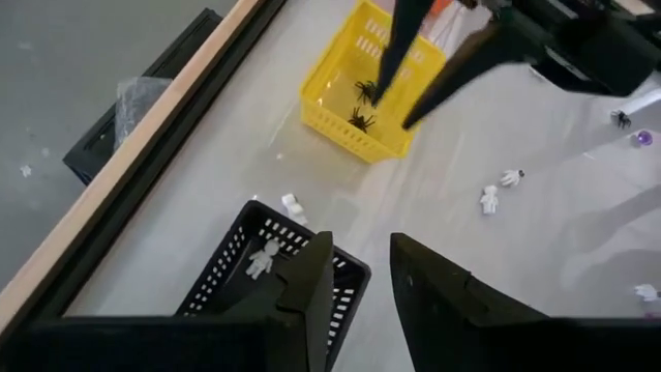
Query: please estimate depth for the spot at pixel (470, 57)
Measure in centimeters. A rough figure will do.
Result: The camera sees the spot at pixel (470, 57) at a depth of 18 cm.
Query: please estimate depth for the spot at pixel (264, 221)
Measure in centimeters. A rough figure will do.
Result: The camera sees the spot at pixel (264, 221) at a depth of 27 cm.
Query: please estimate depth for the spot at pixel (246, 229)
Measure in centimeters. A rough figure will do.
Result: The camera sees the spot at pixel (246, 229) at a depth of 27 cm.
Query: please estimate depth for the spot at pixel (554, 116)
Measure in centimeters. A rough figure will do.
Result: The camera sees the spot at pixel (554, 116) at a depth of 48 cm.
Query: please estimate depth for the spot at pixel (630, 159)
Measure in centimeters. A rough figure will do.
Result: The camera sees the spot at pixel (630, 159) at a depth of 51 cm.
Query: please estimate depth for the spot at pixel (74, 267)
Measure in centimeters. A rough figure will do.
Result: The camera sees the spot at pixel (74, 267) at a depth of 24 cm.
